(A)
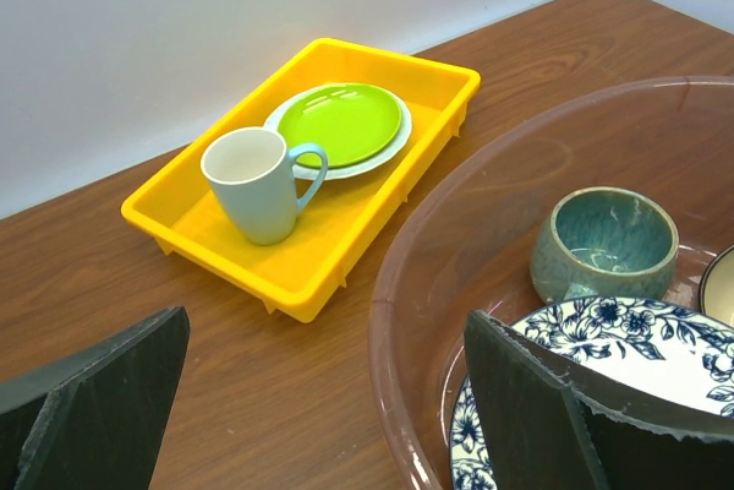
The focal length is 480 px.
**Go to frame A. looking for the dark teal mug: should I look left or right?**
right

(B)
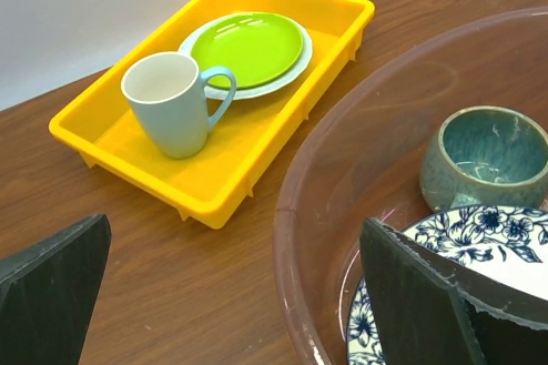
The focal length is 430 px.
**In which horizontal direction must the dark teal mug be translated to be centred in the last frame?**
left

